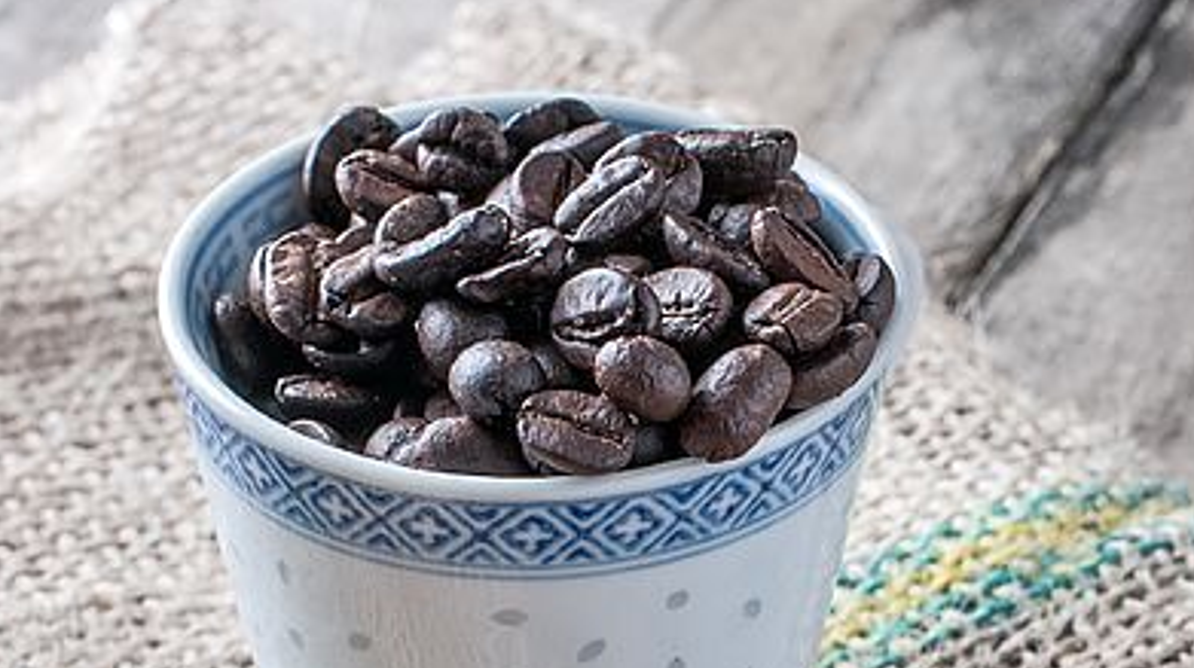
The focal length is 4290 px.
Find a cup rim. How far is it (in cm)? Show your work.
Location: (514, 486)
Edge pixels: (160, 340), (923, 303)
Apparent size = √((923 - 160)² + (340 - 303)²) = 764 px
True size ≈ 6.2 cm
Distance from the camera = focal length × true size / apparent size = 4290 × 6.2 / 764 = 34.8 cm
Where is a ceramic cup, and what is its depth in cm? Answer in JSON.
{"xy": [526, 608], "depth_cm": 34.4}
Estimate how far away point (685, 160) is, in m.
0.351
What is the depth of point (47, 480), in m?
0.426
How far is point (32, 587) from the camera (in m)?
0.414
